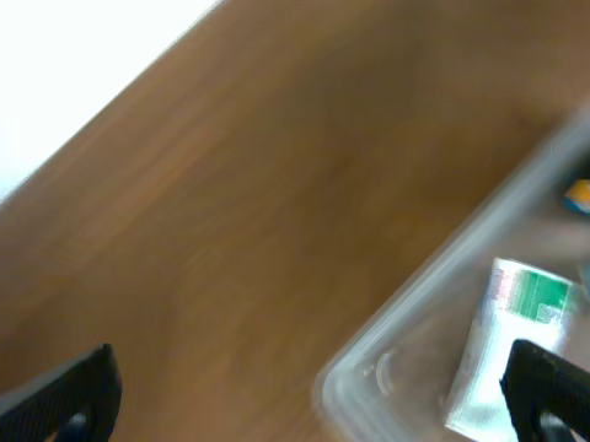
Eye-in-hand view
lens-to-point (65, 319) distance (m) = 0.422
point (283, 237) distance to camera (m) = 0.362
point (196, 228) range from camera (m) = 0.396
